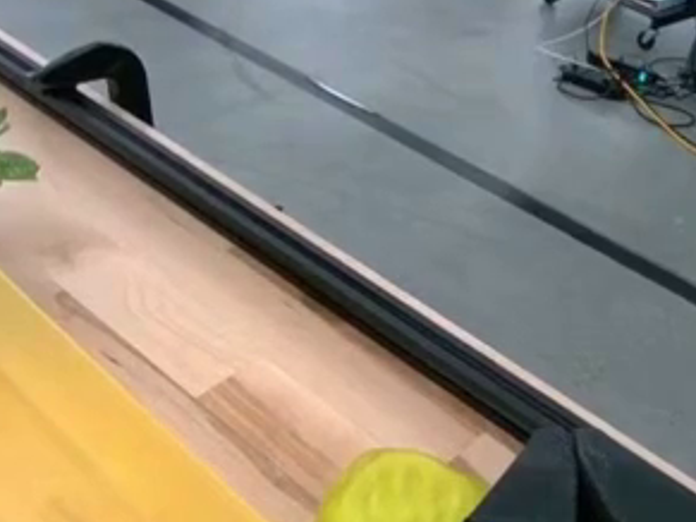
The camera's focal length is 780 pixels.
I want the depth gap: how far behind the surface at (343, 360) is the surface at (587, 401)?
112cm
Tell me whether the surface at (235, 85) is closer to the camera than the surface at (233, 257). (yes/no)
no
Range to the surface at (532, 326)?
173cm
